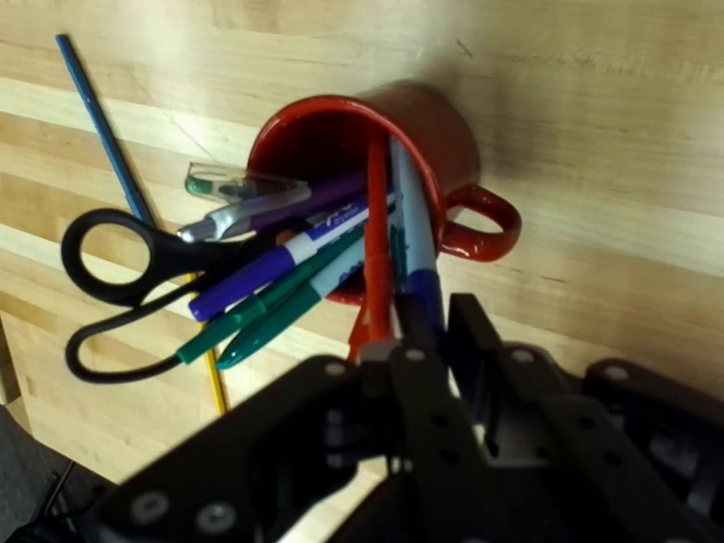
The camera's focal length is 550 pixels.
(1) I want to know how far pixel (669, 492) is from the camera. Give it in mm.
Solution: 80 mm
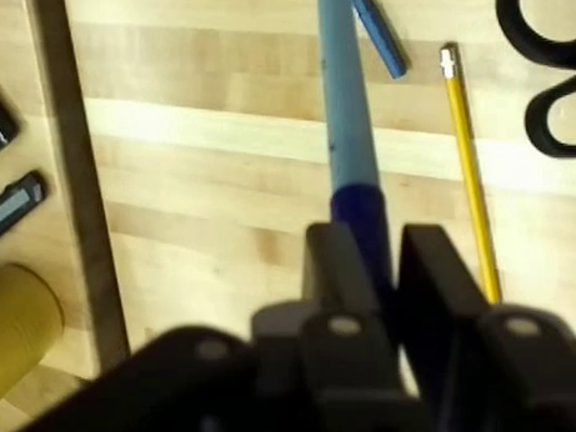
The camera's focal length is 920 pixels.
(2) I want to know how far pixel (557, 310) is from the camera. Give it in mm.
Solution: 522 mm
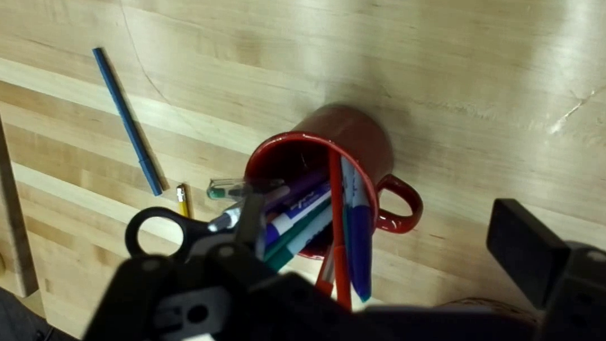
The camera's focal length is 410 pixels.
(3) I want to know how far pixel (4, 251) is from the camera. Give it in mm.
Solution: 598 mm
